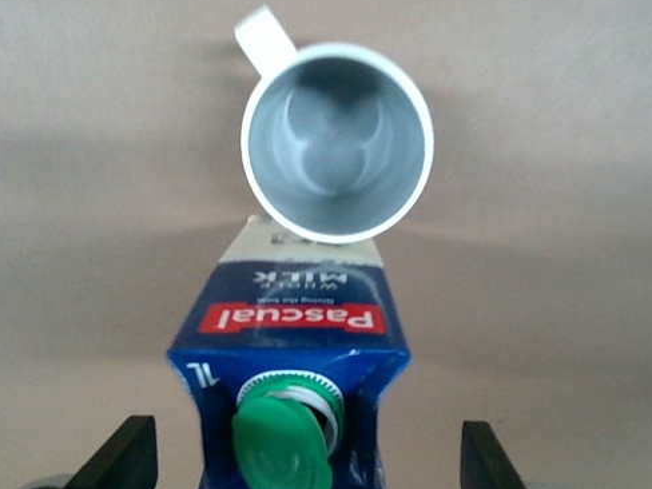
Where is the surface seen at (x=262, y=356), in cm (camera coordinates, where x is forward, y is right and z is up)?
(14.7, -1.8, -3.2)

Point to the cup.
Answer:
(334, 143)

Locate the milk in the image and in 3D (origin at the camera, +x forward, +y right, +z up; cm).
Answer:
(293, 381), at (14.6, -0.9, -3.9)

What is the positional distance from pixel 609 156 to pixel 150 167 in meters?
0.282

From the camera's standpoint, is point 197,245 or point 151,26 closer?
point 151,26

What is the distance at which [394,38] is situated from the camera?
0.297m

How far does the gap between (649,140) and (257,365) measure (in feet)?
0.951

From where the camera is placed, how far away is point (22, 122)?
31.1 centimetres

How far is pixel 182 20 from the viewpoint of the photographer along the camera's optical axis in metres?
0.296

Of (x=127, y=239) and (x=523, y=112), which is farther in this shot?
(x=127, y=239)

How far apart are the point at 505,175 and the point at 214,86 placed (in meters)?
0.183

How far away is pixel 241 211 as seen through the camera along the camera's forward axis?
32.4cm

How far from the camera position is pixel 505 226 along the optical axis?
325 millimetres

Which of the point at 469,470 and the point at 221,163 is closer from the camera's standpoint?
the point at 469,470

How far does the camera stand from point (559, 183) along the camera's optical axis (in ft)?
1.043

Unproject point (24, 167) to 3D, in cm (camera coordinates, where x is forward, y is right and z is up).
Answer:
(31.8, -18.3, 4.7)

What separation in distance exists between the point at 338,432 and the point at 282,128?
19.7cm

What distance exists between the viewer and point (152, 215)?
0.326 meters

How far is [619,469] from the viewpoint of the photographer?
1.222 feet
